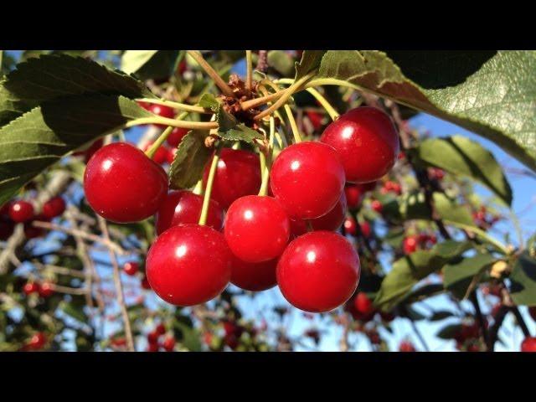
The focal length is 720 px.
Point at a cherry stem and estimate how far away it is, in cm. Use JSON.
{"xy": [208, 189], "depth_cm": 20.2}
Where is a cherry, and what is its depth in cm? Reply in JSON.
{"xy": [188, 265], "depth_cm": 18.7}
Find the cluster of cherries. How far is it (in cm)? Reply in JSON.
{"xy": [252, 219], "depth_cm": 18.7}
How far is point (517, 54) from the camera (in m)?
0.180
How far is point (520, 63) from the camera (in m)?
0.180
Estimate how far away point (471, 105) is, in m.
0.178
